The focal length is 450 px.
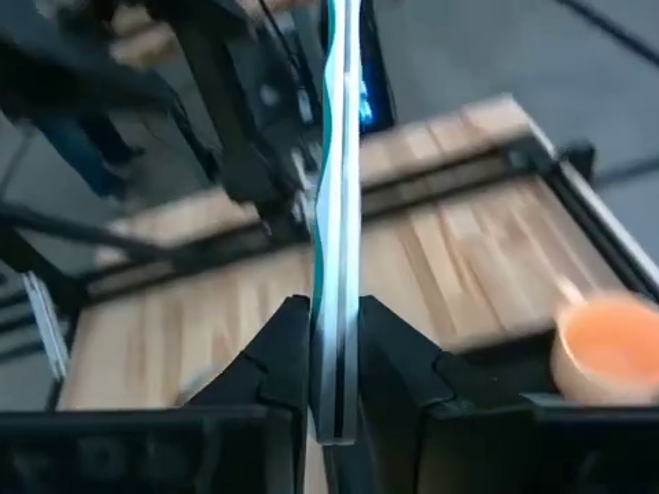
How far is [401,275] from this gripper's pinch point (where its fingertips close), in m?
0.488

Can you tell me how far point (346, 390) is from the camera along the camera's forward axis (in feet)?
0.291

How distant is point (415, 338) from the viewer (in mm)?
84

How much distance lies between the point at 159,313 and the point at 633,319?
574mm

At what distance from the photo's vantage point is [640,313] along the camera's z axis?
0.394m

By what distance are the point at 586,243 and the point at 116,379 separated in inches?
24.85

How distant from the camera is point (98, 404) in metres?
0.579

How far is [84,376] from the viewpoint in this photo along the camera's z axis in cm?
61.2

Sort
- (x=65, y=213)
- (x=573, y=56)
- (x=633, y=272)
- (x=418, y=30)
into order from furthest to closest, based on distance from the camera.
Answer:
(x=418, y=30) > (x=65, y=213) > (x=573, y=56) > (x=633, y=272)

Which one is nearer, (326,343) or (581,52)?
(326,343)

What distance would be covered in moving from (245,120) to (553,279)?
0.404 m

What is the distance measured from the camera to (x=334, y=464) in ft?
1.454

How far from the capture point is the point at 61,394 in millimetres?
603

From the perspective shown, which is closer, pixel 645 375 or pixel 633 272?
pixel 645 375

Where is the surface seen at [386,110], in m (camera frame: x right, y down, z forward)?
(0.250, -0.610, 2.013)

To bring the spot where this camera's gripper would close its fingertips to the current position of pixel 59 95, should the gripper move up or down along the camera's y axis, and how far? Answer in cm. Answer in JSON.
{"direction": "up", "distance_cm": 8.2}

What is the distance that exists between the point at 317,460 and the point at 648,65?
226.3 centimetres

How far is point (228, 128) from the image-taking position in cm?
51.7

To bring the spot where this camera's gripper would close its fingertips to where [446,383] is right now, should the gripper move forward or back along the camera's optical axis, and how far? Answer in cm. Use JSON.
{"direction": "back", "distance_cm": 4.3}

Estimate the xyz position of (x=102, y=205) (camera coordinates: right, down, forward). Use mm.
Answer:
(-1241, -228, 2343)

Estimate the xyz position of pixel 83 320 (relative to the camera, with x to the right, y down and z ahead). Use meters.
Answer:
(-0.394, 0.117, 0.684)

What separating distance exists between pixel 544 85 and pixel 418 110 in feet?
1.828

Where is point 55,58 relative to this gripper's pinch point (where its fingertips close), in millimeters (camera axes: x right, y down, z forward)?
(-108, -91, 54)

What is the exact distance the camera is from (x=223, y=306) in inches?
24.84

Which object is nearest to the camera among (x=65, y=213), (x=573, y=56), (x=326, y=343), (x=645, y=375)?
(x=326, y=343)

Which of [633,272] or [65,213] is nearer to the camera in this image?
[633,272]

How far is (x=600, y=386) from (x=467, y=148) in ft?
1.340
